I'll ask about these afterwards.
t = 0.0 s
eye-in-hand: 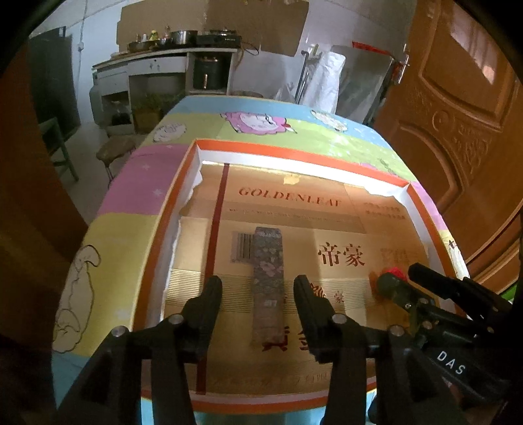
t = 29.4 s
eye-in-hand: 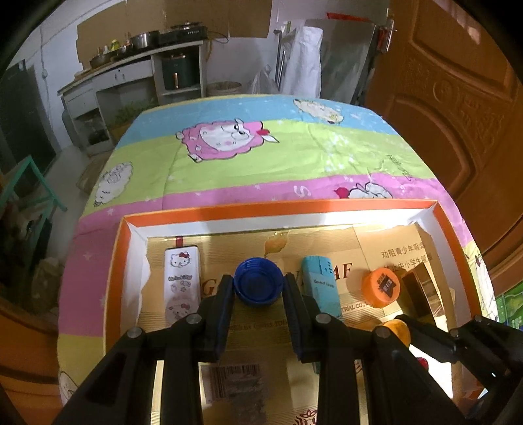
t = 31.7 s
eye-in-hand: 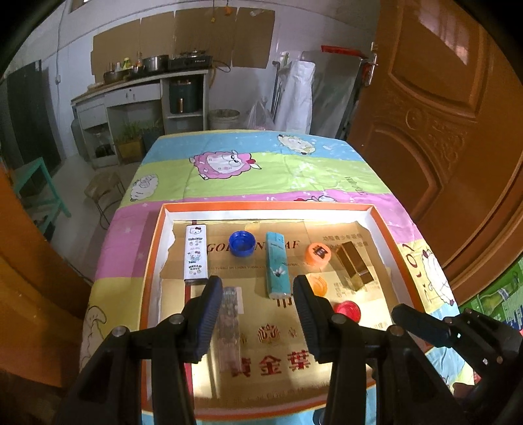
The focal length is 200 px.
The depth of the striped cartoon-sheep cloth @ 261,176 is 0.34 m.
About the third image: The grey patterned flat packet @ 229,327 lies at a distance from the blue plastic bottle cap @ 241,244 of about 0.10 m.
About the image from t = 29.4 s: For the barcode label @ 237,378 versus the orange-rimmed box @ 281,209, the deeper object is the orange-rimmed box.
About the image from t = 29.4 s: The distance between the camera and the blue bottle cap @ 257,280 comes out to 0.12 m.
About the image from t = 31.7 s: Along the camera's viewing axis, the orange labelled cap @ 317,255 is 0.22 m out.
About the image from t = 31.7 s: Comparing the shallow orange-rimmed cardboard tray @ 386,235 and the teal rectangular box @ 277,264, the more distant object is the shallow orange-rimmed cardboard tray.
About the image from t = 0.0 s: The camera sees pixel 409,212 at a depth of 0.23 m.
